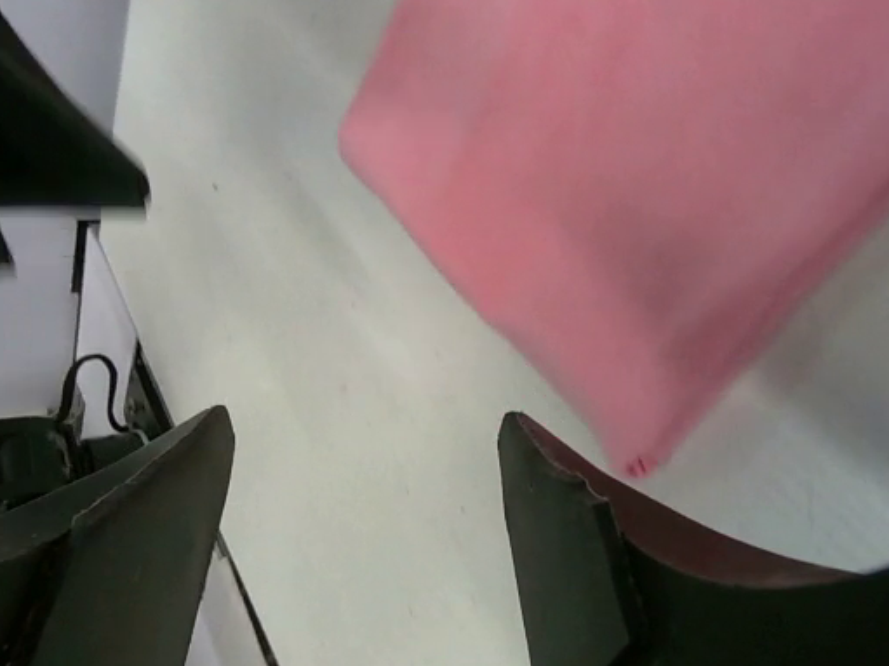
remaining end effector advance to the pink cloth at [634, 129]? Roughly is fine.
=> 10 cm
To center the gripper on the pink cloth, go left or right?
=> right
